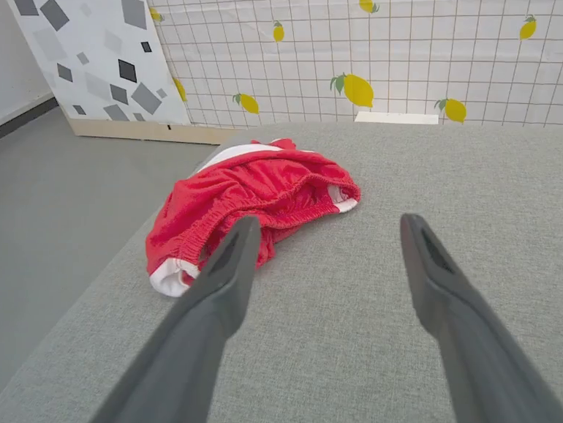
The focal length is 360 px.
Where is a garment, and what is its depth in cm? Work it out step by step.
Location: (270, 181)
Opposite edges: (147, 267), (323, 157)
Size in the image = sqrt((323 - 147)^2 + (267 - 157)^2) = 208 px
Real size: about 18.4 cm
Distance from the camera = focal length * real size / size in the image = 360 * 18.4 / 208 = 31.8 cm
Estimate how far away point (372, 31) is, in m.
0.877
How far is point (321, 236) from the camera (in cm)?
32.1
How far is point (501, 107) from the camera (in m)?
0.904
